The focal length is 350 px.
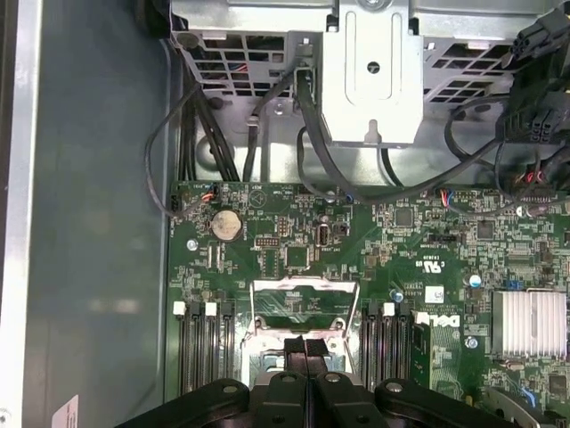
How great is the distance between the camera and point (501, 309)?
9.39 inches

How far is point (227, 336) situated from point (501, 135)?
0.213 m

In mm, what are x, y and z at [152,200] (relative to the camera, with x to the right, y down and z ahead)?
(-83, -11, 221)

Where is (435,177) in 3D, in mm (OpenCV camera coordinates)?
(103, -28, 239)

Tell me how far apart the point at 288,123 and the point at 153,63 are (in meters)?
0.099

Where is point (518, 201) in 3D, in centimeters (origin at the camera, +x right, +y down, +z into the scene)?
(16.0, -1.2, 23.9)

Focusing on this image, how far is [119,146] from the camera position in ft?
0.569

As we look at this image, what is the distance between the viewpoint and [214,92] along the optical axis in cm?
24.8

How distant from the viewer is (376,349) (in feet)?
0.795

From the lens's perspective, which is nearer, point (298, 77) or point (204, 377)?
point (298, 77)

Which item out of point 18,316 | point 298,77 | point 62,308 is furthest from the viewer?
point 298,77

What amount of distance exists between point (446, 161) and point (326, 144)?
133 millimetres

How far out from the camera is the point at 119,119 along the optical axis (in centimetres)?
17.3

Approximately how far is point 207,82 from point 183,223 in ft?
0.316

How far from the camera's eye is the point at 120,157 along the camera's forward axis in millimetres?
175

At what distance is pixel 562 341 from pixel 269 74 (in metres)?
0.265

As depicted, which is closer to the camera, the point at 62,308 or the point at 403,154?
the point at 62,308

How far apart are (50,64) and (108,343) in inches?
4.78

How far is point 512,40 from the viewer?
174 mm

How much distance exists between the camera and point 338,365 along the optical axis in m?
0.239

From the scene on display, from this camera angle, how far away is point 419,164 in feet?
0.863

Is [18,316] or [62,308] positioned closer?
[18,316]

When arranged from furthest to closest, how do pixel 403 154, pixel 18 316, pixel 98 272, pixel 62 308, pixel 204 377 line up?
1. pixel 403 154
2. pixel 204 377
3. pixel 98 272
4. pixel 62 308
5. pixel 18 316
